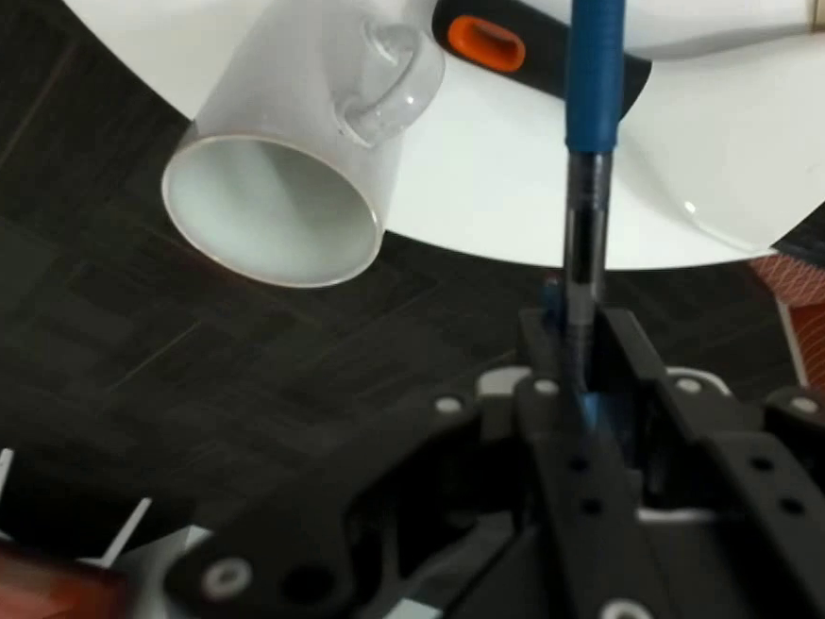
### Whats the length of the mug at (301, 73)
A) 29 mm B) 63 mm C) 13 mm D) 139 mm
D) 139 mm

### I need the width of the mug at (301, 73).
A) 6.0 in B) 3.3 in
B) 3.3 in

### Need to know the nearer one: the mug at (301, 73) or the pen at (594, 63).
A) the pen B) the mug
A) the pen

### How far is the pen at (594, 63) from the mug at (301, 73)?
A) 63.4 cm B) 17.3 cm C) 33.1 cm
B) 17.3 cm

